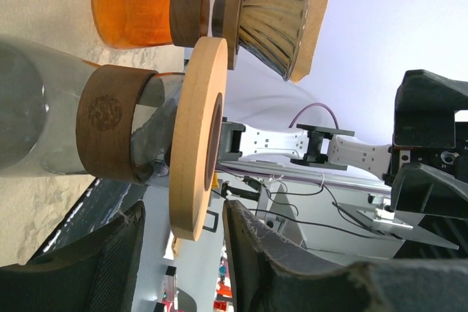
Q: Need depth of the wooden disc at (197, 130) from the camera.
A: approx. 11.5 cm
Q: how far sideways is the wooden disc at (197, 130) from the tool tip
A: 0.5 cm to the right
